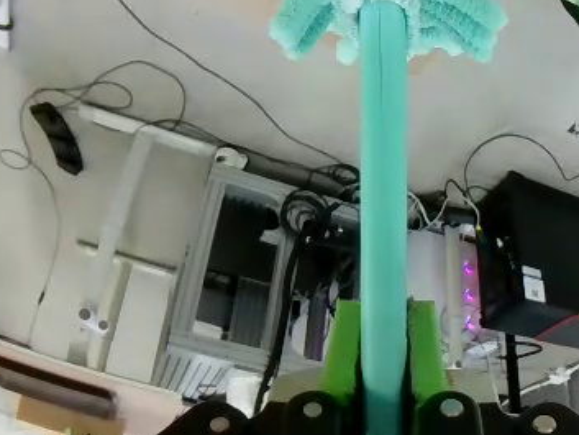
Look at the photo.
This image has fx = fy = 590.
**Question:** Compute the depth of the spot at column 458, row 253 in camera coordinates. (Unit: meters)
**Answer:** 2.09 metres

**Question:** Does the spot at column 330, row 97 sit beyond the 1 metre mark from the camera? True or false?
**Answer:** true

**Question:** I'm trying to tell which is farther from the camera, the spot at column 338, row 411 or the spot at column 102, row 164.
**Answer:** the spot at column 102, row 164

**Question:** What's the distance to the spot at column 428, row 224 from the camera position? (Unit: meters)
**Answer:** 2.09 metres

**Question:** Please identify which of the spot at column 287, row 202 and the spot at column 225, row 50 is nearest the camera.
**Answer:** the spot at column 225, row 50

